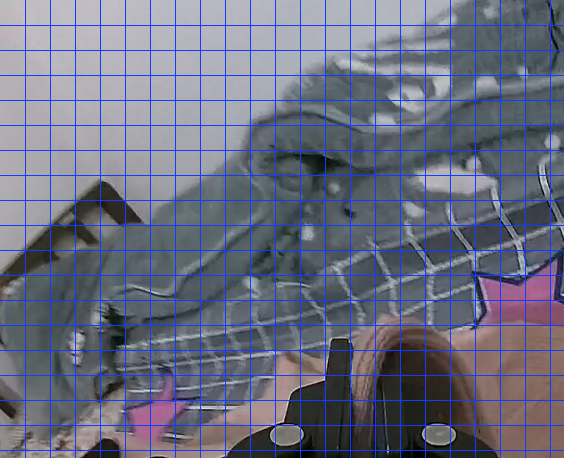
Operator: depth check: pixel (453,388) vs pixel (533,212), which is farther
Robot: Pixel (533,212)
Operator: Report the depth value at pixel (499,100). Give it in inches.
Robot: 12.6 inches
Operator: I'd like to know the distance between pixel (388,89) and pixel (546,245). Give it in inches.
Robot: 10.6 inches
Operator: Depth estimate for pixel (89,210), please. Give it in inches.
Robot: 46.2 inches
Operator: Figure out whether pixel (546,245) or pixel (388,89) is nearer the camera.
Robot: Pixel (546,245)
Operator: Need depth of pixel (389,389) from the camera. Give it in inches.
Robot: 3.6 inches
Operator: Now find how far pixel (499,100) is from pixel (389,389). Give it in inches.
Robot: 12.5 inches
